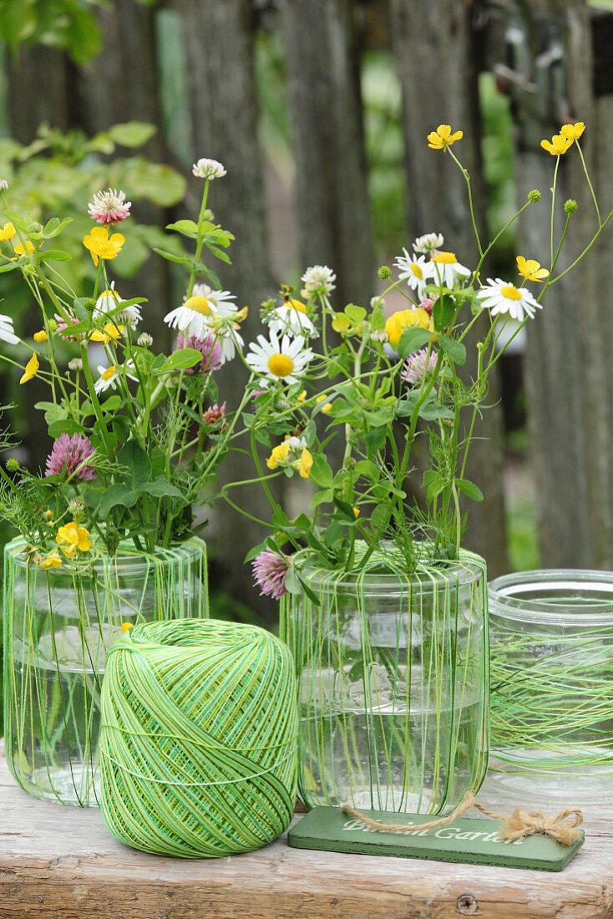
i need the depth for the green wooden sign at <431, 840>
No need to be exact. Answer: 78 centimetres
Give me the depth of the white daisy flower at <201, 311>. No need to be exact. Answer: 81 centimetres
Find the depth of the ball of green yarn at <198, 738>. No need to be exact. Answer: 75 centimetres
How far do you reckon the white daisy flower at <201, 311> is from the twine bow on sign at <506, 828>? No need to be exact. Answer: 26 centimetres
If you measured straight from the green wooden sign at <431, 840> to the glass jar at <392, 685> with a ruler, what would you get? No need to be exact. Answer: 7 centimetres
